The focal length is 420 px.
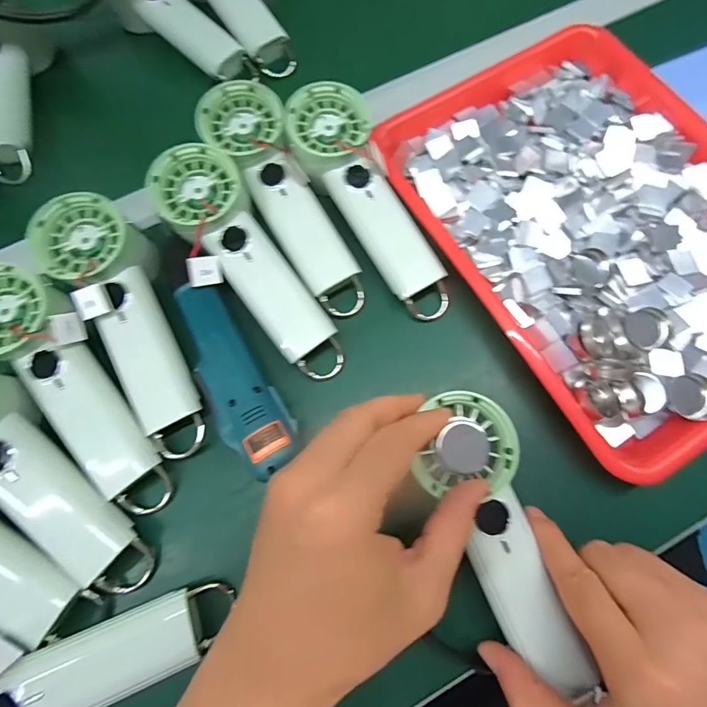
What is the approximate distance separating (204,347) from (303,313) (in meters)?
0.073

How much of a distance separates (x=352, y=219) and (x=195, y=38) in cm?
25.0

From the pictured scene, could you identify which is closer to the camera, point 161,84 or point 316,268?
point 316,268

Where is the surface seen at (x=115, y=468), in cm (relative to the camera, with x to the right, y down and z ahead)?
(-15.5, 7.4, 29.0)

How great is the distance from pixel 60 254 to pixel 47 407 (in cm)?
10.6

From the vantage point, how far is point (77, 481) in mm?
286

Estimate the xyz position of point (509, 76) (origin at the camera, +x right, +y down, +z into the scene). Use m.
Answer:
(0.143, -0.254, 0.361)

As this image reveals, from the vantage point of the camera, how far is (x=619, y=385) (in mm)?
272

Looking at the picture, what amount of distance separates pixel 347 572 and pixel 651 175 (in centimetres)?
36.6

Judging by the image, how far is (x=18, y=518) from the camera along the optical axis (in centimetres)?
27.8

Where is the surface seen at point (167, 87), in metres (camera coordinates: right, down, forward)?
(-0.221, -0.319, 0.492)

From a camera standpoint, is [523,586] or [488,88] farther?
[488,88]

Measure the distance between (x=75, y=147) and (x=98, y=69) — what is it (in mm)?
95

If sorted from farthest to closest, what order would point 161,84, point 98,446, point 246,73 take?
1. point 161,84
2. point 246,73
3. point 98,446

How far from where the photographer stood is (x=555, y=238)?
1.046ft

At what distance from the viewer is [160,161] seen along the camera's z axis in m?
0.298

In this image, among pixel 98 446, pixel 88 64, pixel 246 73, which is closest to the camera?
pixel 98 446

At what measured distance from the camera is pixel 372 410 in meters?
0.234

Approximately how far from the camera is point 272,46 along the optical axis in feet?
1.273

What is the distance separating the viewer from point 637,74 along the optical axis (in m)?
0.340

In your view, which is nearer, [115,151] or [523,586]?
[523,586]

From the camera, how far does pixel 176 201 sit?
304 millimetres

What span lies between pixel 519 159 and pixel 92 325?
13.92 inches
